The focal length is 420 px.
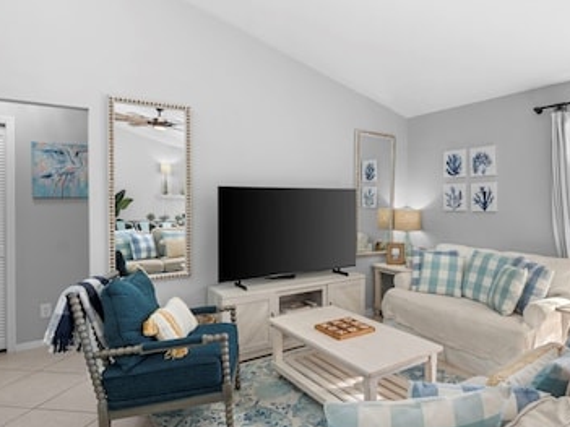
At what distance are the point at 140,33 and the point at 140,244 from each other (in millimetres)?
1728

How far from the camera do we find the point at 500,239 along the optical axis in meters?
3.87

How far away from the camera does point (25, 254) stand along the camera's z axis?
165 inches

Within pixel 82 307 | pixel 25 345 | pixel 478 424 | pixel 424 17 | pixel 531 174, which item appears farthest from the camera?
pixel 25 345

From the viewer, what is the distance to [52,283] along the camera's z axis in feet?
14.0

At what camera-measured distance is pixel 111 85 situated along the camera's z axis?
11.8 feet

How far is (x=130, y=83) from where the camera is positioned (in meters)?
3.67

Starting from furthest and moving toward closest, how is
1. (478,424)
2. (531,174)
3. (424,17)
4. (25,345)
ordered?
(25,345), (531,174), (424,17), (478,424)

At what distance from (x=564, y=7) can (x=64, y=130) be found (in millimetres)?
4271

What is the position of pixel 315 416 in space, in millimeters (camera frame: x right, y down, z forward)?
(220, 1240, 2598)

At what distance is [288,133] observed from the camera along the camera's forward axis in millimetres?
4254

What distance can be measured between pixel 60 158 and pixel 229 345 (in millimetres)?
2607

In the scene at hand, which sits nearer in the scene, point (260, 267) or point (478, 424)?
point (478, 424)

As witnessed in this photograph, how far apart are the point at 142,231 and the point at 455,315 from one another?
8.55 feet

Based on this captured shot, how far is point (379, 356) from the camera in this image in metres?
2.32

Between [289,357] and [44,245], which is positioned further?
[44,245]

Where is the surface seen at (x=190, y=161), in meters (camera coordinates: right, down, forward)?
(-0.76, -0.46, 3.84)

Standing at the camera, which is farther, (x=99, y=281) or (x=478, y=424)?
(x=99, y=281)

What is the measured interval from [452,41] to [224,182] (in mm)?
2350

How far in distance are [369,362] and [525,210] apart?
8.04 ft

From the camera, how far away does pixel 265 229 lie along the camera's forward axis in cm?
391

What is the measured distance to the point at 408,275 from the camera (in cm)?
383

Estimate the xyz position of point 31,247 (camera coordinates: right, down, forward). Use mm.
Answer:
(-2133, 289, 4208)
